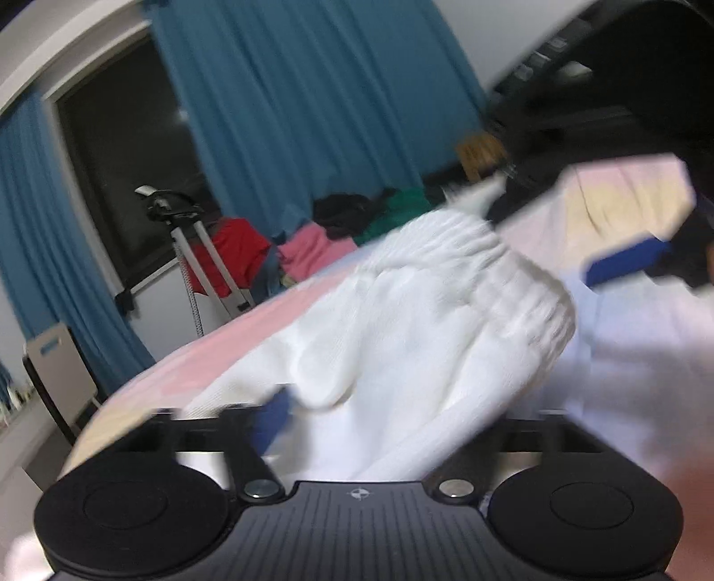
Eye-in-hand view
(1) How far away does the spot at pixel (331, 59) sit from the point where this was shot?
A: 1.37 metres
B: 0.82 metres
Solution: A
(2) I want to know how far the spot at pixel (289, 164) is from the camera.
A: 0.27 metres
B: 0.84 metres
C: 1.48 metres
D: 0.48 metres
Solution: C
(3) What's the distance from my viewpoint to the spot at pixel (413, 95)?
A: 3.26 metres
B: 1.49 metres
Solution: B
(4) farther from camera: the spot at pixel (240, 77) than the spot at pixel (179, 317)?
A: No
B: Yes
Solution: A
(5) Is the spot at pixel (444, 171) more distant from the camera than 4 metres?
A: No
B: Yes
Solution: A
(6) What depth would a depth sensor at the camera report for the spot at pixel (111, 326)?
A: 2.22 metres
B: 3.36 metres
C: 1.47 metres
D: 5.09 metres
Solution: C
